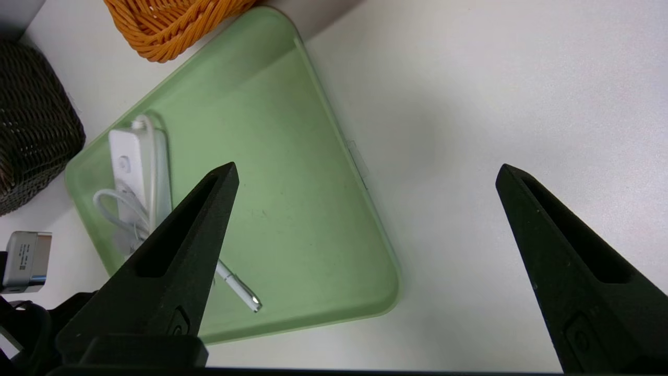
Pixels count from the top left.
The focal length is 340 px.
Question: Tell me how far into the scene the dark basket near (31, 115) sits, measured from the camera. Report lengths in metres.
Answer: 0.358 m

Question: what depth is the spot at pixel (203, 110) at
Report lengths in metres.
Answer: 0.322 m

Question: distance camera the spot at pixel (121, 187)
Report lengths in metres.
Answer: 0.353 m

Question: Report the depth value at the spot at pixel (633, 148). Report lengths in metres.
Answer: 0.197 m

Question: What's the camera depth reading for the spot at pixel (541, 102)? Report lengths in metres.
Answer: 0.211 m

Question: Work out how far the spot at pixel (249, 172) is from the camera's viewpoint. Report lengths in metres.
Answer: 0.315 m

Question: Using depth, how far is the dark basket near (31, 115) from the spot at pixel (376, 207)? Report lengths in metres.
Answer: 0.379 m

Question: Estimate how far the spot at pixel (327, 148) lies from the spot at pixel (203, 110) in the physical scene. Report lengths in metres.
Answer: 0.134 m

